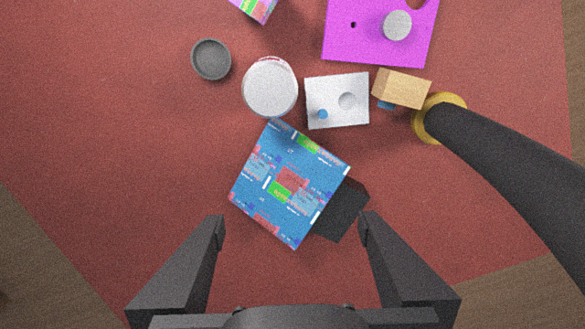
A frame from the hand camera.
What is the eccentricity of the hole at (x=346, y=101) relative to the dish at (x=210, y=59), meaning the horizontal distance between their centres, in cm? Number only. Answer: 22.3
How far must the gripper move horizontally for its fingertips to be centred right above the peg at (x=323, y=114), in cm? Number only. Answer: 7.2
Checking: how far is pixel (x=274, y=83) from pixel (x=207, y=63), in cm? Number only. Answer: 15.0
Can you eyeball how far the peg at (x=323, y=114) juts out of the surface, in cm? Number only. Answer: 1.1
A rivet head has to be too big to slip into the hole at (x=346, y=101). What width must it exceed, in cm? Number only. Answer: 3.0
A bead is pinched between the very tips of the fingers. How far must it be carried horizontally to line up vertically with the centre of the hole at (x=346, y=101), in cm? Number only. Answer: 10.6
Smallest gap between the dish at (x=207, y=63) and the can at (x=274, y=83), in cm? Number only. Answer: 2.9
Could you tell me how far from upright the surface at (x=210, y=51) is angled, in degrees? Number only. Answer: 90
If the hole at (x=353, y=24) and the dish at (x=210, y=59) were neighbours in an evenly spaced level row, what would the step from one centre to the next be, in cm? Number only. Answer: 22.0
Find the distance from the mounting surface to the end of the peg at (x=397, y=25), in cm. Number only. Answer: 2.2
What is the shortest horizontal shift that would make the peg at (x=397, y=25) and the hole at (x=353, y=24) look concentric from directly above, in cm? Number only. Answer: 5.9
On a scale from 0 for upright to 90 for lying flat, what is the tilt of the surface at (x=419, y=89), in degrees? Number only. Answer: 90
